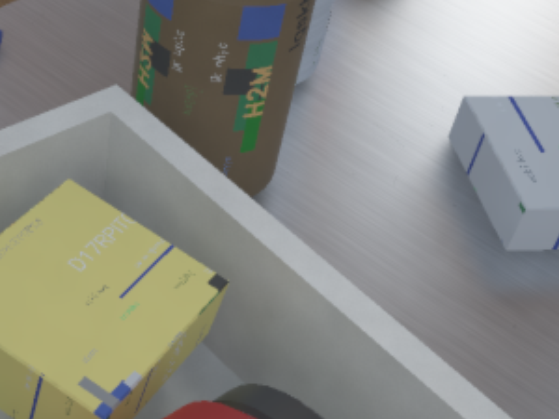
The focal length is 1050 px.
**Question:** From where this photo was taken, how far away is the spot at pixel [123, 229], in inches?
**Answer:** Maybe 14.4 inches.

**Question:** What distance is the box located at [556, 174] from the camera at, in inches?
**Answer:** It's 20.1 inches away.

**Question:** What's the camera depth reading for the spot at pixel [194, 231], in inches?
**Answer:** The camera is 15.7 inches from the spot at pixel [194, 231].

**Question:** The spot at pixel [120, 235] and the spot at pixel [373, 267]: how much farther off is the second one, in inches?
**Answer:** That's about 4.6 inches.

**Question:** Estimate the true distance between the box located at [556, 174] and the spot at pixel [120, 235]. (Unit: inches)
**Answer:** About 9.3 inches, straight-line.

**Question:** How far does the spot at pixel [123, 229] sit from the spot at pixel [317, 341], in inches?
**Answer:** Straight line: 3.1 inches.

